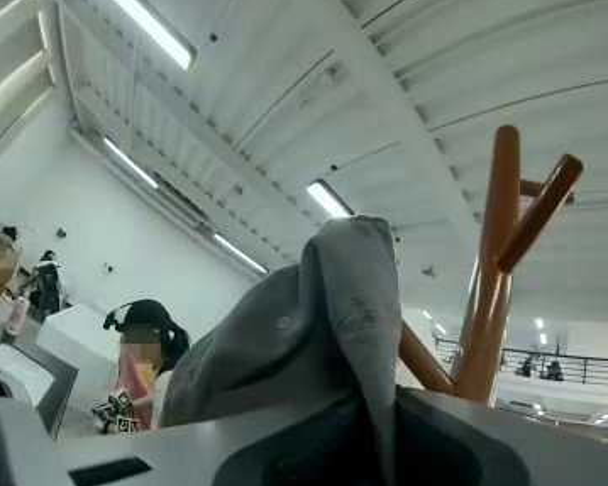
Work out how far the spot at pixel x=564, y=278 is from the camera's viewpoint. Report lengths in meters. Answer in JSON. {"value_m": 1.587}
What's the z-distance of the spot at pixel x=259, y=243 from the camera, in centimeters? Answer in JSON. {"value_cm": 483.5}
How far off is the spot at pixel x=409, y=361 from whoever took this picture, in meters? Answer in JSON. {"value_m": 0.135}
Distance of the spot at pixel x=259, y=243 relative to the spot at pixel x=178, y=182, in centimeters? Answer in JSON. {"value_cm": 173.4}
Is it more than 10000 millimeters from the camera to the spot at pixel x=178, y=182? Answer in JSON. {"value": false}
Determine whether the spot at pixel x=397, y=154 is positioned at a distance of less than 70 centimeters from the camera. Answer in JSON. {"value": false}
